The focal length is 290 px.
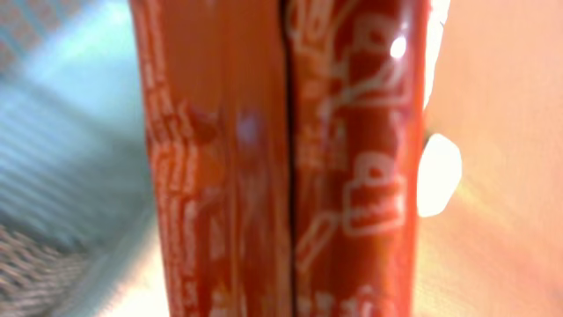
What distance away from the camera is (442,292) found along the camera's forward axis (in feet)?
2.013

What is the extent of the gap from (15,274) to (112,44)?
0.338 m

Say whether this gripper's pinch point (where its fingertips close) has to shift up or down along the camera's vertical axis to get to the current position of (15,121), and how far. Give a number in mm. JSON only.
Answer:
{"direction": "up", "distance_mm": 83}

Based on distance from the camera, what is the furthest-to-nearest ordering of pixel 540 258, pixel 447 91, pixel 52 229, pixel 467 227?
pixel 540 258
pixel 467 227
pixel 447 91
pixel 52 229

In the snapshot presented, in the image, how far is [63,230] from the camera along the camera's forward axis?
0.371 m

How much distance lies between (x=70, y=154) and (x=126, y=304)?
0.716ft

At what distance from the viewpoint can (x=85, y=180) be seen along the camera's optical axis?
1.281ft

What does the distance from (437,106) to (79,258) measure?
2.177 feet

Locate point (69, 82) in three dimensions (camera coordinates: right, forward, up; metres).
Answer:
(-0.307, 0.406, 0.110)

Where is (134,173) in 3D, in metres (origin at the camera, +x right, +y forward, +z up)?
(-0.217, 0.415, -0.020)

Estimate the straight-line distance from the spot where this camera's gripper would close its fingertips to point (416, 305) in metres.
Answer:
0.618

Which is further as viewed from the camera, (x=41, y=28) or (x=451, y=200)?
(x=451, y=200)

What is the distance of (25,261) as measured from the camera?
353 mm

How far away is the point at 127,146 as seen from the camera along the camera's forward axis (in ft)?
1.375

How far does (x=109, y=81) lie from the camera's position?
16.81 inches

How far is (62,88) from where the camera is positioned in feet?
1.317

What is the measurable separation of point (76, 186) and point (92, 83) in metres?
0.152

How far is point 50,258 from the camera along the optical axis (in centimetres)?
36.2

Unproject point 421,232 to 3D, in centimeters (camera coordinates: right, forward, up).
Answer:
(31.0, 63.2, -16.4)

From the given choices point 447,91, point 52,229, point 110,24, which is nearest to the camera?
point 52,229

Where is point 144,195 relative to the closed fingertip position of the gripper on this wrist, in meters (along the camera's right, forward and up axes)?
(-0.200, 0.320, -0.020)

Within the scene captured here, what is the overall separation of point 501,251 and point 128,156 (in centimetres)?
87.4

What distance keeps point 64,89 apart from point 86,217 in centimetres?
18.5

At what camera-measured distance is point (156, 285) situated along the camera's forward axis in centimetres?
40.2

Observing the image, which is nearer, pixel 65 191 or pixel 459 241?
pixel 65 191

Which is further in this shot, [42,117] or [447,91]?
[447,91]

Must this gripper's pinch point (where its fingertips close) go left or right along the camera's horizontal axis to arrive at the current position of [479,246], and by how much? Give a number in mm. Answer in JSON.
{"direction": "right", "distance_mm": 485}
